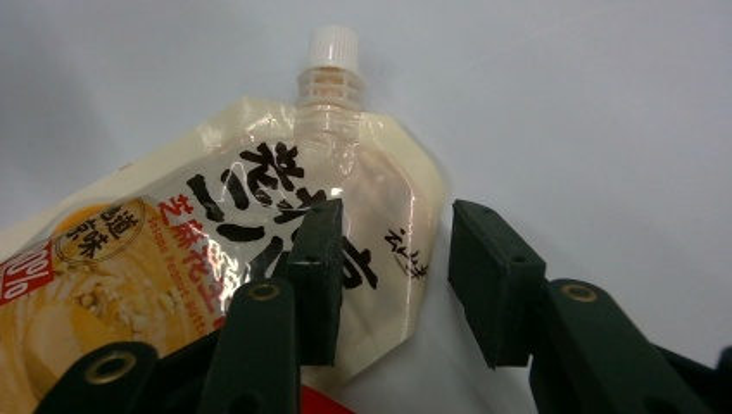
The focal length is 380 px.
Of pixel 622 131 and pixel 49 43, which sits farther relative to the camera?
pixel 49 43

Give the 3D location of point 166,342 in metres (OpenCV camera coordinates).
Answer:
(-0.049, 0.034, 0.092)

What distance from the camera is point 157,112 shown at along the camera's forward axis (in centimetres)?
14.1

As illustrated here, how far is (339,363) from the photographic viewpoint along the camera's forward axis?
9.8 cm

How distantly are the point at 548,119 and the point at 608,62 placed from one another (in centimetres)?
3.7

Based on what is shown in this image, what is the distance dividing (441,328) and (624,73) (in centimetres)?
11.7

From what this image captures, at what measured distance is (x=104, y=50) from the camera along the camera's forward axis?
154 millimetres

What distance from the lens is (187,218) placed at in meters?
0.108

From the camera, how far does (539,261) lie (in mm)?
67

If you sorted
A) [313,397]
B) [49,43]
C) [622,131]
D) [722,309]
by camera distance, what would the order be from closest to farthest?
[313,397] → [722,309] → [622,131] → [49,43]

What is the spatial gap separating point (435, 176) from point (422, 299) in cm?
3.9

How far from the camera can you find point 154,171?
12.9cm

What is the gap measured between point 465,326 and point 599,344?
54mm

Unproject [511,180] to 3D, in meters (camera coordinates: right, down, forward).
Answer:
(0.048, -0.009, 0.124)

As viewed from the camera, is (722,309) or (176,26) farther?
(176,26)

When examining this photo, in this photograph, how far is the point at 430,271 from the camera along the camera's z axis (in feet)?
0.370

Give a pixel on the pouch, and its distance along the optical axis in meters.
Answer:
[259, 225], 0.111 meters

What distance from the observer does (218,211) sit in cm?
11.1
